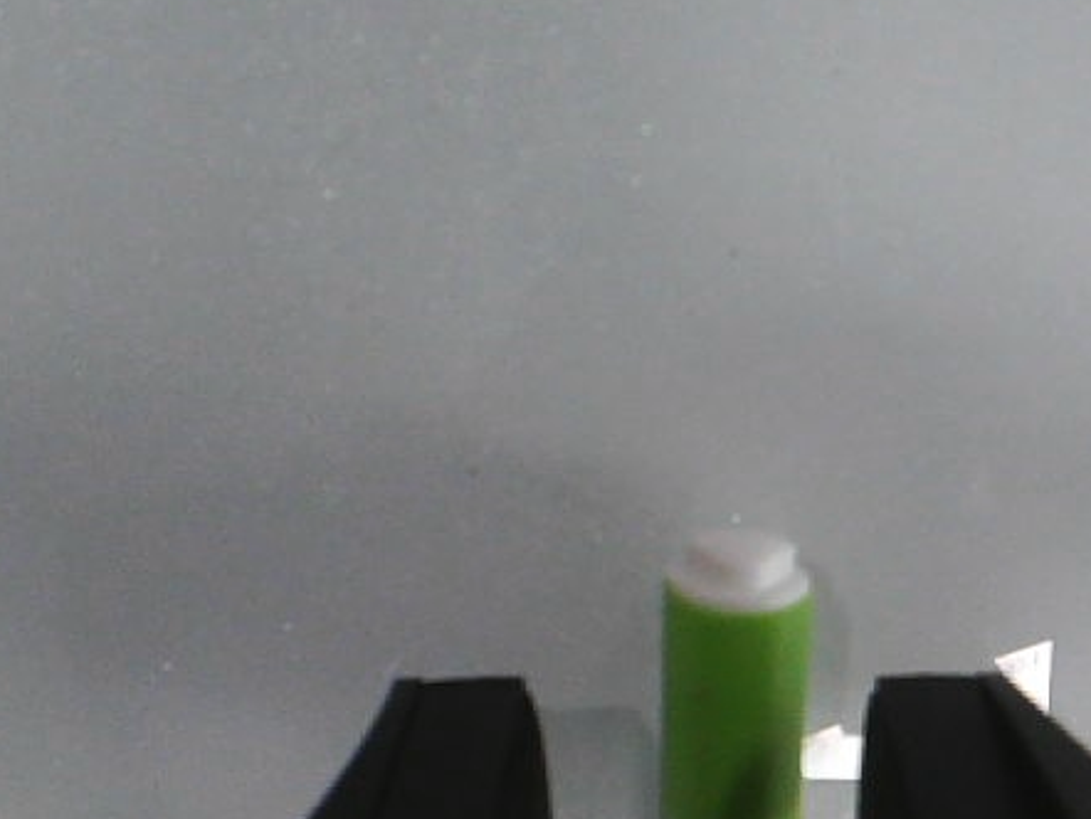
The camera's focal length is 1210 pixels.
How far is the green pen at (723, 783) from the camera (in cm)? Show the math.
Actual size ≈ 1.4 cm
Endpoints: (661, 782), (797, 785)
Size in pixels = √((797 − 661)² + (785 − 782)²) = 136 px
Depth = focal length × actual size / size in pixels = 1210 × 1.4 / 136 = 12.5 cm
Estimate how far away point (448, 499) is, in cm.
13.8
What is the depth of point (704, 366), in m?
0.135
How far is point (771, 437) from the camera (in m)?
0.136
